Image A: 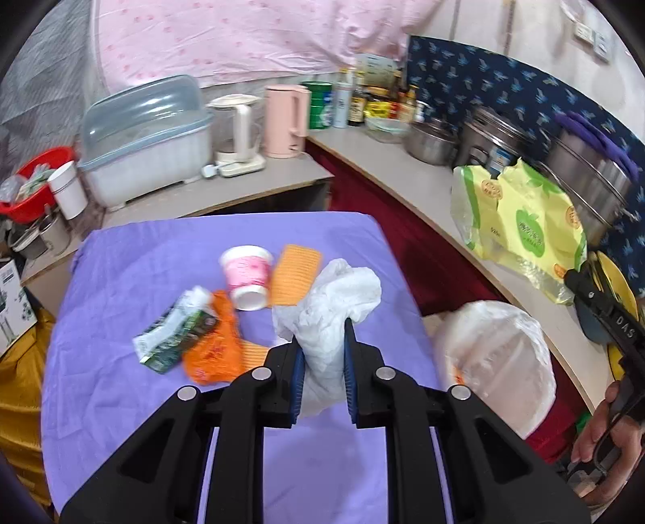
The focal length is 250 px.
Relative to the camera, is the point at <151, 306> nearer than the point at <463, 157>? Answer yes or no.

yes

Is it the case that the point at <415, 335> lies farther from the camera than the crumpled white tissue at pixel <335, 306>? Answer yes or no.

yes

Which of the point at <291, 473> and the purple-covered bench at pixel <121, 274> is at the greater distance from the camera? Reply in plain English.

Farther: the purple-covered bench at pixel <121, 274>

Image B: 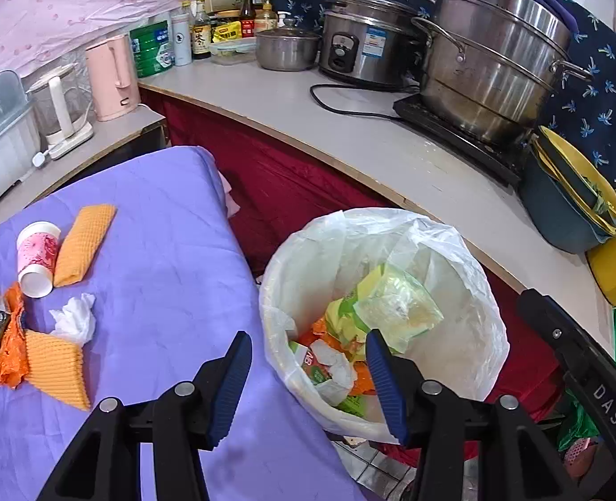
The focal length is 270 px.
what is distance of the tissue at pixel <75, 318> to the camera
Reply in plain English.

It's roughly 0.192m from the lens.

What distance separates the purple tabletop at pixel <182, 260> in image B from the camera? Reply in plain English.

Depth: 0.288m.

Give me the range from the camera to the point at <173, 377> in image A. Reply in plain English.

Depth: 0.264m.

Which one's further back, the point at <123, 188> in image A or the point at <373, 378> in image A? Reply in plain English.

The point at <123, 188> in image A is the more distant one.

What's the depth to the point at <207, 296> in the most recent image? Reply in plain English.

Approximately 0.266m.

